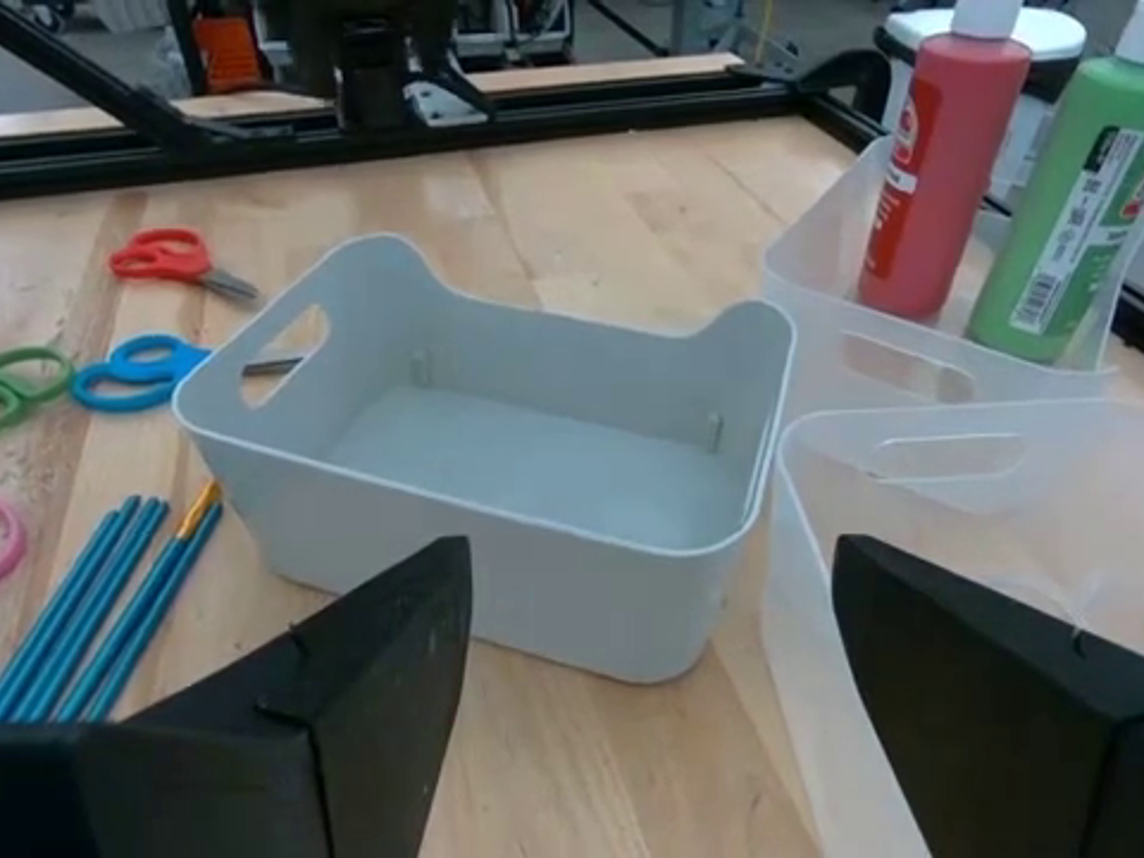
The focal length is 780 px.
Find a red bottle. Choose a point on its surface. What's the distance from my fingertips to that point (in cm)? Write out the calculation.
Where the fingertips would meet: pixel (650, 565), depth ≈ 10.9 cm
Red bottle: pixel (954, 156), depth ≈ 36.8 cm
Ahead = object depth − fingertip depth = 36.8 − 10.9 = 25.9 cm
Right of the fingertips ≈ 17.1 cm
Down from the fingertips ≈ -15.1 cm
Total distance = √(ahead² + right² + down²) = √(25.9² + 17.1² + (-15.1)²) = 34.5 cm
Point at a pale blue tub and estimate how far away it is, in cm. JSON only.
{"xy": [523, 454], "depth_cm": 34.9}
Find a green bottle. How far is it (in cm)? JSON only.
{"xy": [1099, 194], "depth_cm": 33.8}
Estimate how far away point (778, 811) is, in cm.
23.3
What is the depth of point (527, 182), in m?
0.564
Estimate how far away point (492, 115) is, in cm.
60.8
